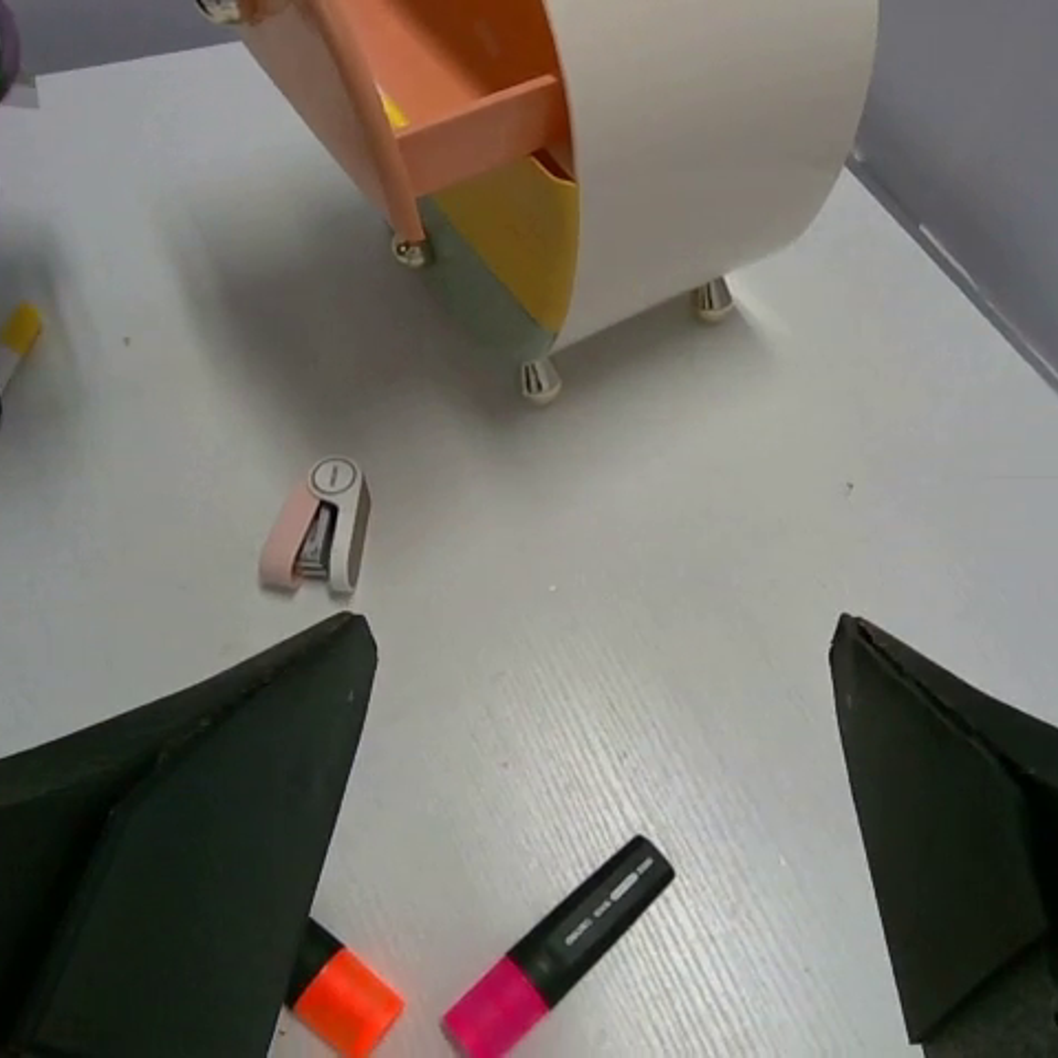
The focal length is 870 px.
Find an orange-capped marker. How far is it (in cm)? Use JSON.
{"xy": [344, 1003], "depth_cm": 31.8}
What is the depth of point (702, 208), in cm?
38.2
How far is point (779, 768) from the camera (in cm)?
40.1
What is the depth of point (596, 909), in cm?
34.9
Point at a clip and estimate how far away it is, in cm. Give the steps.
Location: (320, 527)
Edges: (308, 576), (327, 459)
Size in pixels = sqrt((327 - 308)**2 + (576 - 459)**2) = 119 px
True size ~ 5.8 cm
Distance = focal length * true size / size in pixels = 870 * 5.8 / 119 = 42.4 cm
